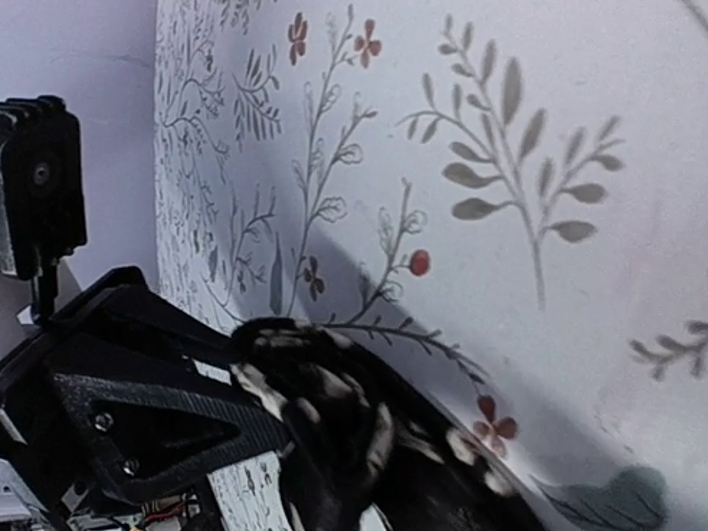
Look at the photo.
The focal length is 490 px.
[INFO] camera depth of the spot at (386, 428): 10.5 centimetres
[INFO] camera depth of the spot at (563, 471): 7.5 centimetres
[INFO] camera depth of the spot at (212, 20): 24.3 centimetres
